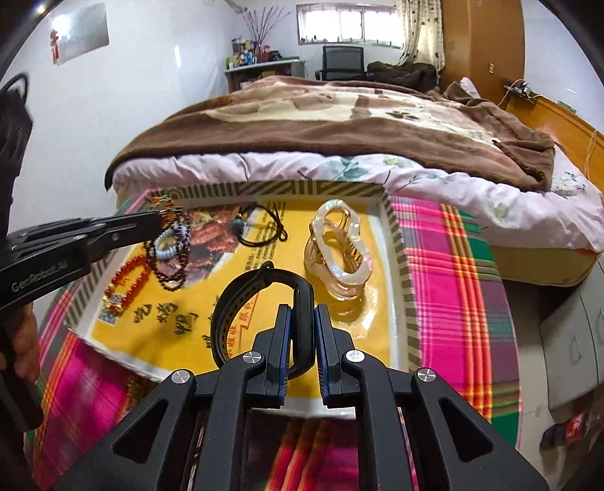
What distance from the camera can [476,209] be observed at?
1.255 feet

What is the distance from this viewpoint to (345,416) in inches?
4.06

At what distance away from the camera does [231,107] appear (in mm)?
702

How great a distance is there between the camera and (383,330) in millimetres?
167

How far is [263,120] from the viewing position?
0.68 m

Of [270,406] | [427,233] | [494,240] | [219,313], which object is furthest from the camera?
[494,240]

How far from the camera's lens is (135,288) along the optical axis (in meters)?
0.20

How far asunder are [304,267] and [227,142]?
50.4cm

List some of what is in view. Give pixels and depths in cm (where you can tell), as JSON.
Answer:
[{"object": "plaid cloth", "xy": [453, 272], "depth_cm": 19.8}, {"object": "black wristband", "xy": [245, 302]}]

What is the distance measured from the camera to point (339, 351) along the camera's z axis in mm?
80

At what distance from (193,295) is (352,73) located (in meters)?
2.56

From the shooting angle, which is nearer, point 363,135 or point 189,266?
point 189,266

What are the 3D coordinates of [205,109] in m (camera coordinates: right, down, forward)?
(-0.391, -0.593, 0.764)

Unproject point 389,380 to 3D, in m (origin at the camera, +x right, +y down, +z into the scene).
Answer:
(0.028, 0.040, 0.062)

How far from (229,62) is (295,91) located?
1592 mm

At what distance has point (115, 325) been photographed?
17.8 cm

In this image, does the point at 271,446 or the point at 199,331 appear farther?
the point at 199,331

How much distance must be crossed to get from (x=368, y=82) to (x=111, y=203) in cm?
191.4
